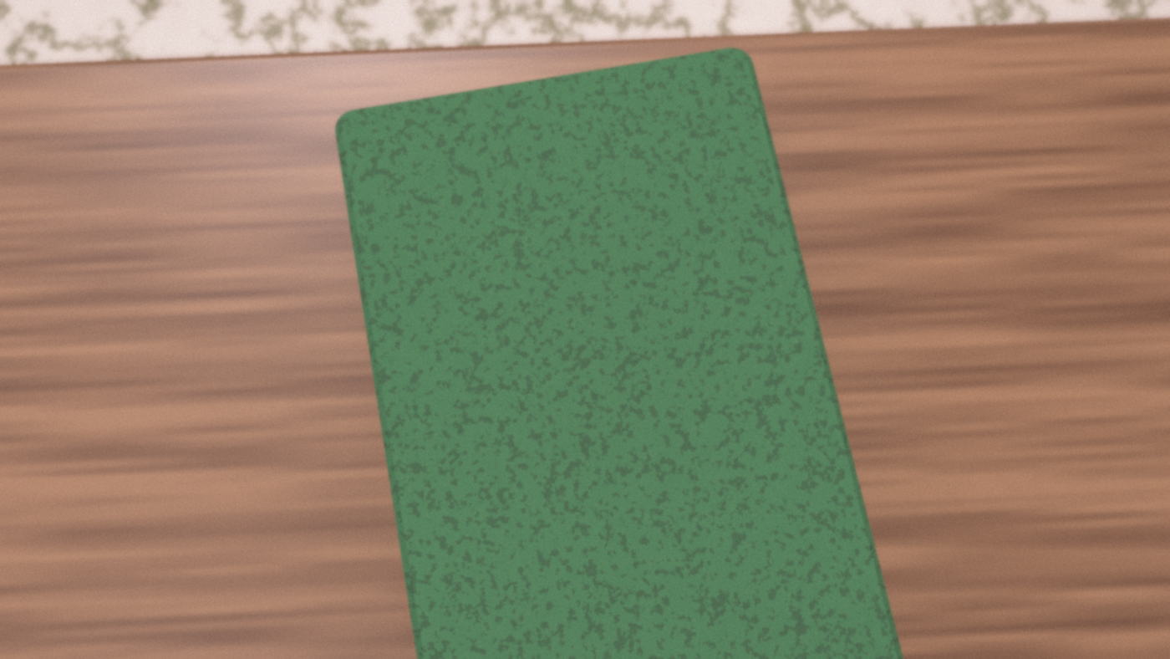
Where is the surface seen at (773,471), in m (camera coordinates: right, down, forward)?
(0.026, 0.019, 0.197)

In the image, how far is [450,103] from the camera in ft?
0.698

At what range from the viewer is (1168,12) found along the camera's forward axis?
47.95 inches

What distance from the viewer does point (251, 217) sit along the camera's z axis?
0.762ft

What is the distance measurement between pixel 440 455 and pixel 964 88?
0.110 meters

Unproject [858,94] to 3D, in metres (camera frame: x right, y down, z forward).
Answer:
(0.045, -0.039, 0.241)

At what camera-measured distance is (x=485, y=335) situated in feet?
0.663

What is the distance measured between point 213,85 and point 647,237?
82mm

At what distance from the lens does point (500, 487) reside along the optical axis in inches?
7.71

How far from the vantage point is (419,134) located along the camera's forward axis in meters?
0.211

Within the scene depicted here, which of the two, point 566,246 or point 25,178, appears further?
point 25,178

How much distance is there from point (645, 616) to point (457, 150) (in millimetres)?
72

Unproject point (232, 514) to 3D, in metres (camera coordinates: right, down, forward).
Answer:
(-0.053, 0.028, 0.218)

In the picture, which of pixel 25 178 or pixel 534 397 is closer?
pixel 534 397

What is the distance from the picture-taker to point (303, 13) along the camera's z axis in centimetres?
120.0

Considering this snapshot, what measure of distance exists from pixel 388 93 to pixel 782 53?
6.6 centimetres

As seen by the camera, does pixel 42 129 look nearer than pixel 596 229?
No

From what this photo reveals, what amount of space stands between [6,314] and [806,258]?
0.414 feet

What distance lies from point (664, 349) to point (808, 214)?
46 millimetres

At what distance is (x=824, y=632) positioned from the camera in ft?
0.626

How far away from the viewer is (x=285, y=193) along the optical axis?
23.4 cm
